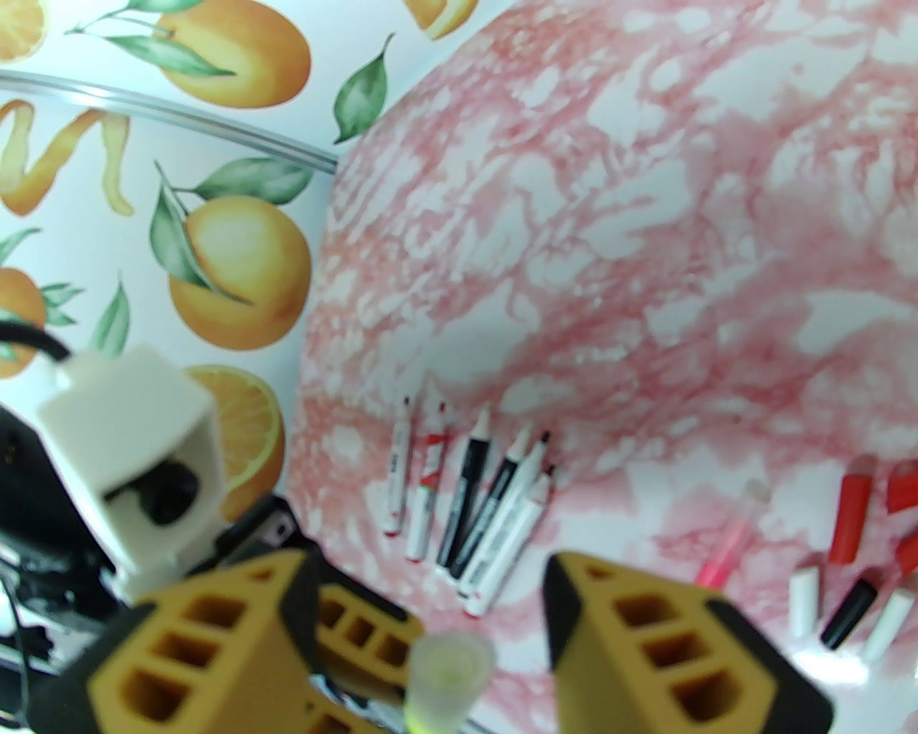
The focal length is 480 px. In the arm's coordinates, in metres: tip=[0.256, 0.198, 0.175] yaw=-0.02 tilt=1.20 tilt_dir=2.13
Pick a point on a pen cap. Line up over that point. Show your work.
Pen cap: at (450, 666)
Going straight down, the gripper lands at: (725, 532)
Offset right in the picture ≈ 0.010 m, ignoring height (the point only appears left of the landing spot because of the viewpoint)
Offset up in the picture ≈ -0.016 m
Picture right, in the arm's axes = (cos(yaw), sin(yaw)) = (cos(-0.02), sin(-0.02)) = (1.000, -0.020)
Picture up, in the arm's axes = (-sin(yaw), cos(yaw)) = (0.020, 1.000)
Move = offset right · picture right + offset up · picture up = 0.010 · (1.000, -0.020) + (-0.016) · (0.020, 1.000) = (0.010, -0.016) m
Target = tip + move = (0.256, 0.198) + (0.010, -0.016) = (0.266, 0.182) m
Distance to move = √(0.010² + (-0.016)²) = 0.019 m
Lined up already (within 0.02 m)? 0.019 < 0.02, so yes
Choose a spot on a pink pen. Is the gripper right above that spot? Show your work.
Pink pen: at (725, 559)
Going straight down, the gripper lands at: (725, 532)
Offset right in the picture ≈ 0.000 m
Offset up in the picture ≈ -0.013 m
Picture right, in the arm's axes = (cos(yaw), sin(yaw)) = (cos(-0.02), sin(-0.02)) = (1.000, -0.020)
Picture up, in the arm's axes = (-sin(yaw), cos(yaw)) = (0.020, 1.000)
Move = offset right · picture right + offset up · picture up = 0.000 · (1.000, -0.020) + (-0.013) · (0.020, 1.000) = (0.000, -0.013) m
Target = tip + move = (0.256, 0.198) + (0.000, -0.013) = (0.256, 0.185) m
Distance to move = √(0.000² + (-0.013)²) = 0.013 m
Lined up (within 0.02 m)? 0.013 < 0.02, so yes
